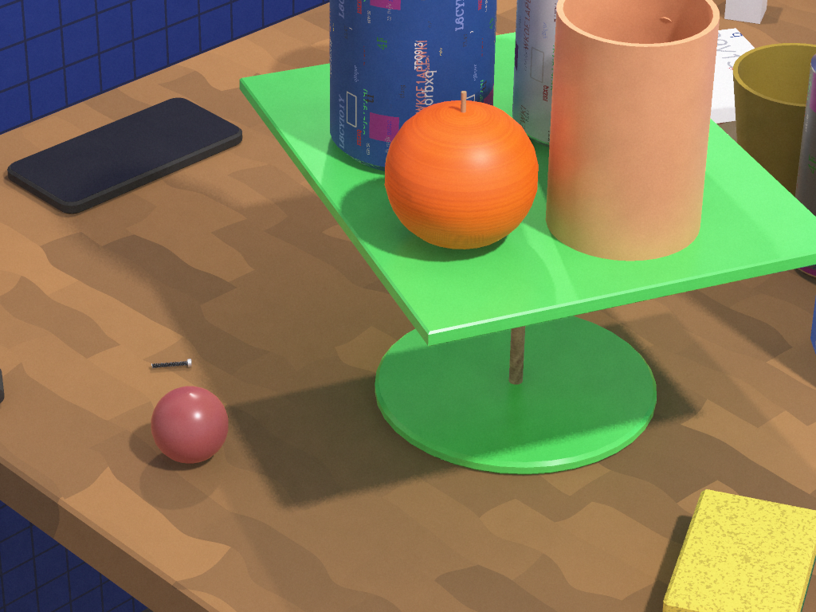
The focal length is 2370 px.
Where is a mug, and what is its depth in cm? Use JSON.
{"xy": [630, 125], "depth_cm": 108.2}
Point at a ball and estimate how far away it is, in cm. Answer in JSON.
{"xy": [190, 424], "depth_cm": 120.0}
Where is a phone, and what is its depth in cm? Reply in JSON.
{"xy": [123, 154], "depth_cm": 148.4}
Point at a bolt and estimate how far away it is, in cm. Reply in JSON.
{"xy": [173, 364], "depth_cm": 129.7}
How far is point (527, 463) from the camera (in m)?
1.22
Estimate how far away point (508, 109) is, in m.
1.25
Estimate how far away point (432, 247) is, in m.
1.13
